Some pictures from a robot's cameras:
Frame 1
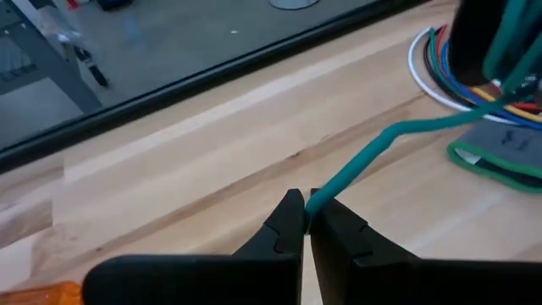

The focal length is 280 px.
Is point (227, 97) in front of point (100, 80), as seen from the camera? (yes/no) yes
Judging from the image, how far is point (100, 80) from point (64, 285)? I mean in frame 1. approx. 69.3 inches
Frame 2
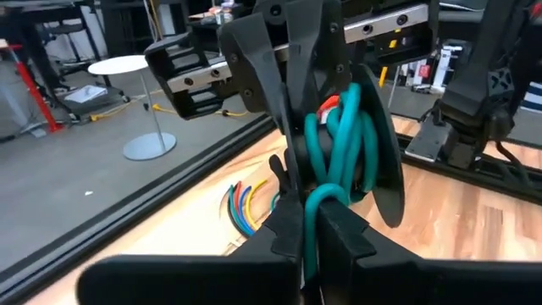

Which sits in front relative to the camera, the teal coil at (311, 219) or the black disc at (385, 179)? the teal coil
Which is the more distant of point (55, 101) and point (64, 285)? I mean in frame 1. point (55, 101)
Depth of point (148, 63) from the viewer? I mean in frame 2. approx. 7.3 inches
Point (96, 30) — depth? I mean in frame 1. approx. 82.8 inches
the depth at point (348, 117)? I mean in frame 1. approx. 11.9 inches
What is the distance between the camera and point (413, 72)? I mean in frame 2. approx. 115.7 inches
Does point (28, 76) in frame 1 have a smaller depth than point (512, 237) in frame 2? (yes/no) no
